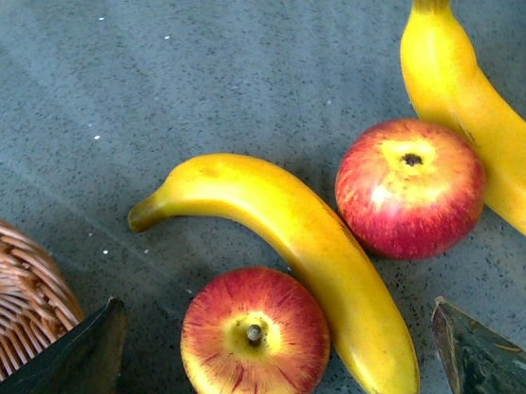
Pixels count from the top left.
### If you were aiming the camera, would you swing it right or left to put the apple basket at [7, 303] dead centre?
left

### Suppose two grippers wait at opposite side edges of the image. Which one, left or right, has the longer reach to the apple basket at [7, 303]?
right

